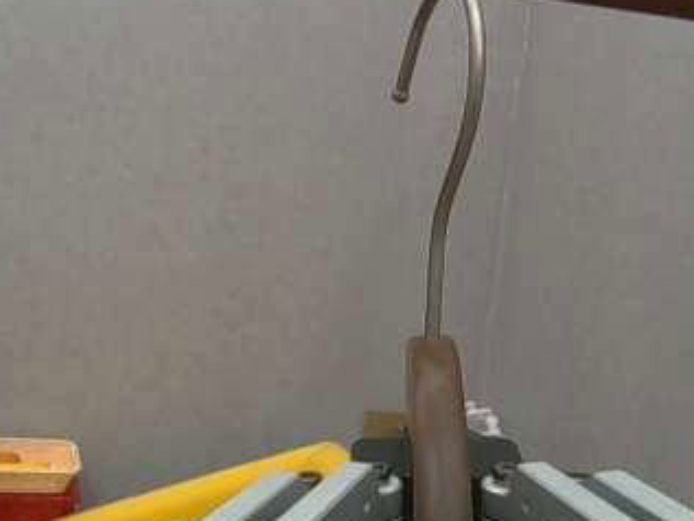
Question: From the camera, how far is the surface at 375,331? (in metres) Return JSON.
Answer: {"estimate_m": 2.27}

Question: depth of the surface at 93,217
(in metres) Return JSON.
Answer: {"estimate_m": 2.03}

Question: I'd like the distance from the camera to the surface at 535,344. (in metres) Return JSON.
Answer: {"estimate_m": 2.13}

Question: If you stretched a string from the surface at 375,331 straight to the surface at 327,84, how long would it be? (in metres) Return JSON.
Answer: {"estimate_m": 0.65}

